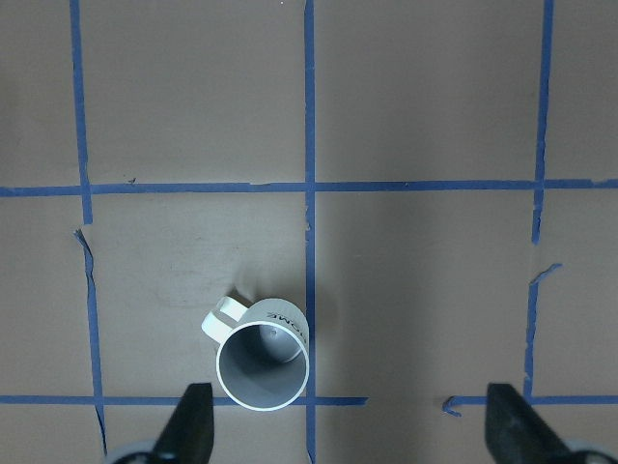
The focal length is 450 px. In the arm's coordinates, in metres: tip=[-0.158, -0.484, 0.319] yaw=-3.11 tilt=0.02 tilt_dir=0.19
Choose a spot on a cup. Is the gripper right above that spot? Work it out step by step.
Cup: pixel (263, 352)
Going straight down, the gripper lands at: (329, 254)
Error right in the image ≈ -0.074 m
Error up in the image ≈ -0.109 m
Image right, in the arm's axes = (cos(yaw), sin(yaw)) = (cos(-3.11), sin(-3.11)) = (-1.000, -0.032)
Image up, in the arm's axes = (-sin(yaw), cos(yaw)) = (0.032, -1.000)
Move = error right · image right + error up · image up = -0.074 · (-1.000, -0.032) + (-0.109) · (0.032, -1.000) = (0.071, 0.111) m
Target = tip + move = (-0.158, -0.484) + (0.071, 0.111) = (-0.087, -0.373) m
Length of the move = √(0.071² + 0.111²) = 0.132 m
Lined up (within 0.02 m)? 0.132 ≥ 0.02, so no
